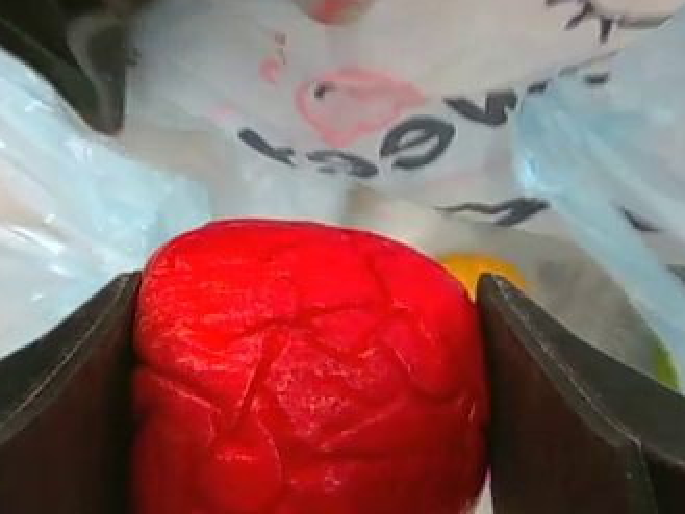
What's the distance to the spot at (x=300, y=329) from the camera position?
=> ~11.8 cm.
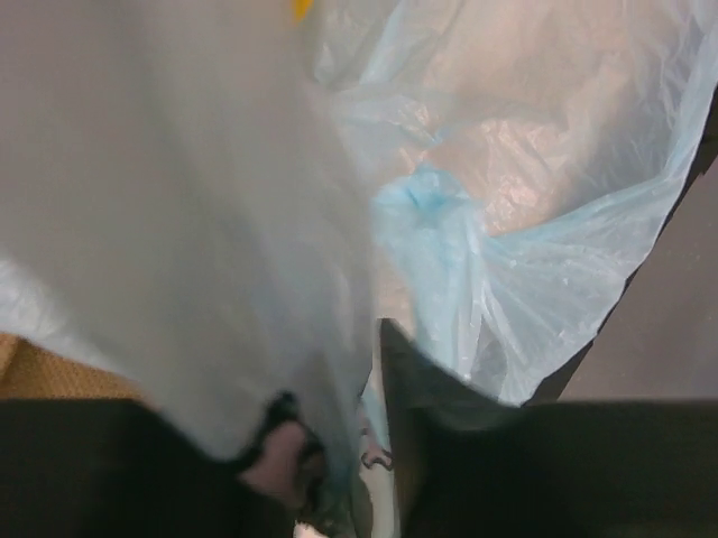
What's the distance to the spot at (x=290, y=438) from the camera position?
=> ~9.0 cm.
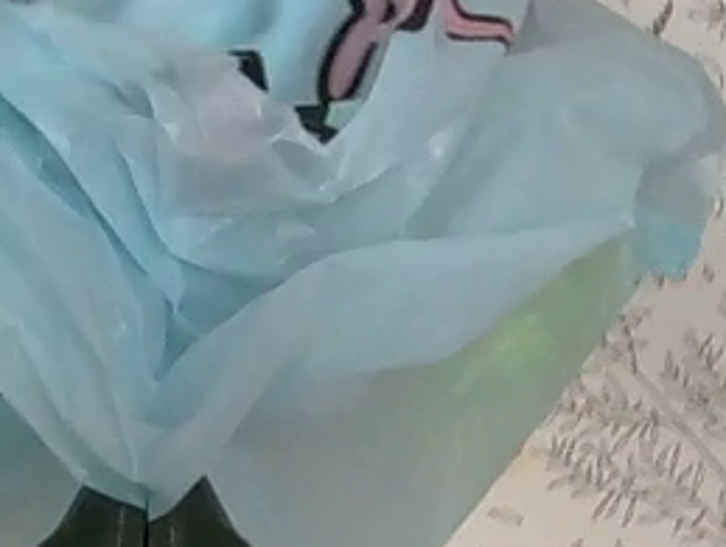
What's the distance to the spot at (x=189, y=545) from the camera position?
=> ~10.2 cm.
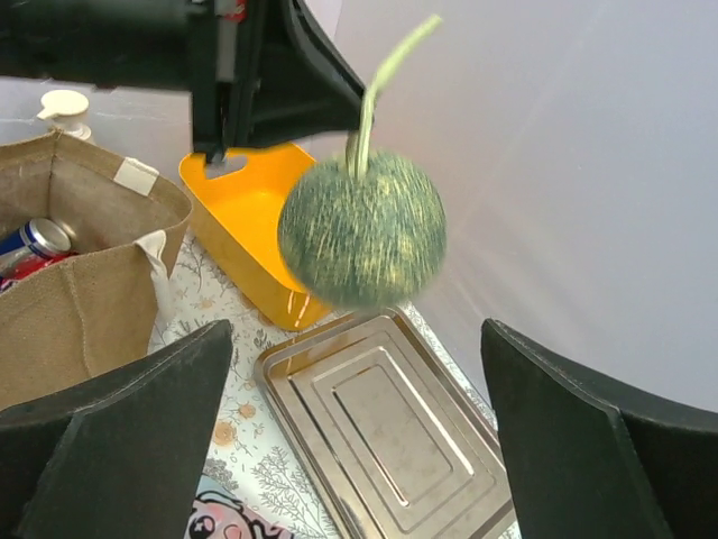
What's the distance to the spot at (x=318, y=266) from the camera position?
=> ~27.2 cm.
